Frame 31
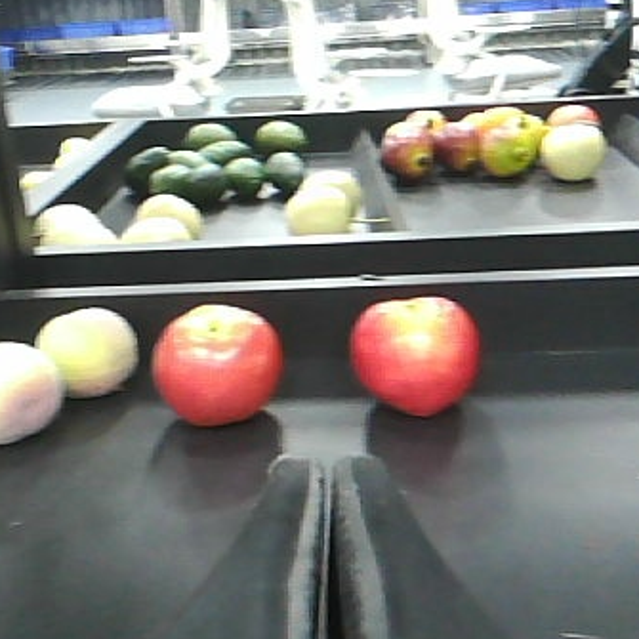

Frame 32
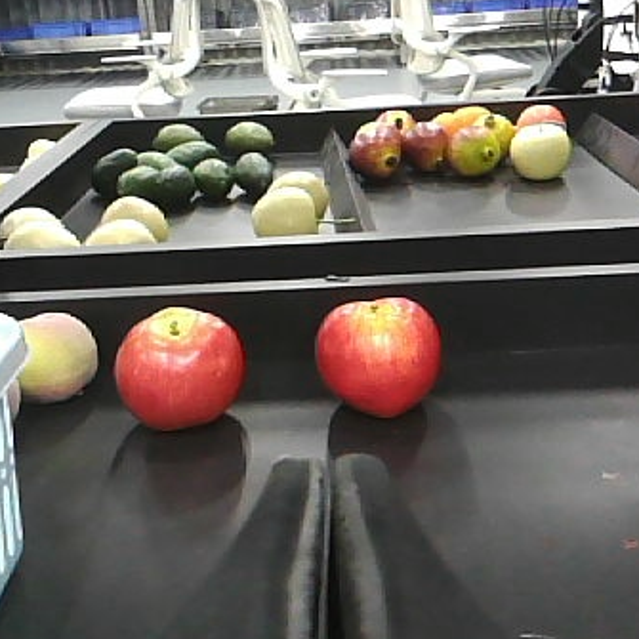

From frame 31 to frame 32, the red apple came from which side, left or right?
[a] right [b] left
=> b
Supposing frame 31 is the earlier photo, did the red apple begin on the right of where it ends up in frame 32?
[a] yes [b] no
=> b
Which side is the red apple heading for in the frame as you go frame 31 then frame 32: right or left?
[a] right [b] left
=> a
